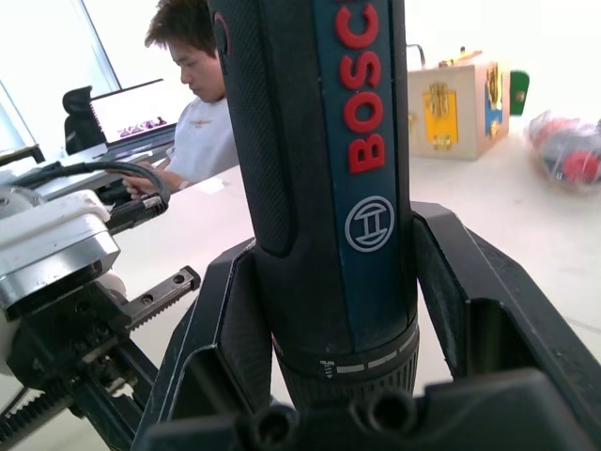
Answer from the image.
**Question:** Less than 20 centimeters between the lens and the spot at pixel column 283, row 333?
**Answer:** yes

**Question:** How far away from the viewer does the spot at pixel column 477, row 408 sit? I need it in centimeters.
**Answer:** about 4.6 centimeters

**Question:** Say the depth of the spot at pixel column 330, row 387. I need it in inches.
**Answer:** about 3.4 inches

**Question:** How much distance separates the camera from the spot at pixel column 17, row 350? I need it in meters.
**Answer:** about 0.143 meters

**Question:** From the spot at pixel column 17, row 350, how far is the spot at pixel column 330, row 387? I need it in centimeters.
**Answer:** about 13.3 centimeters

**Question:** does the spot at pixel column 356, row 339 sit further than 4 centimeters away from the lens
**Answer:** yes

